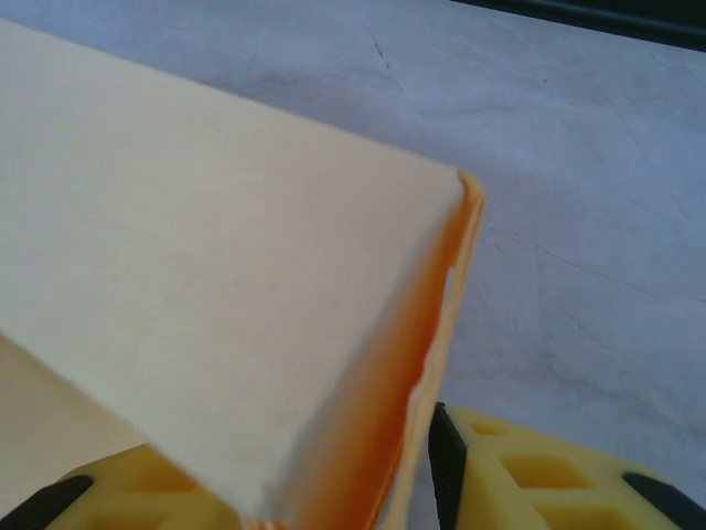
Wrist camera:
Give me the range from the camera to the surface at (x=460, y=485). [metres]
Maybe 0.071m.
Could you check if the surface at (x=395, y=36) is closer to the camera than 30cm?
yes
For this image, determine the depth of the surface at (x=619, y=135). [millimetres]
174mm from the camera.
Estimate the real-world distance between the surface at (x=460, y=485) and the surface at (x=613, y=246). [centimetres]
Just about 12.5cm.
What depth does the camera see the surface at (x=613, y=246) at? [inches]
Approximately 6.2in.
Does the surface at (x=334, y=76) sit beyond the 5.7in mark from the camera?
yes
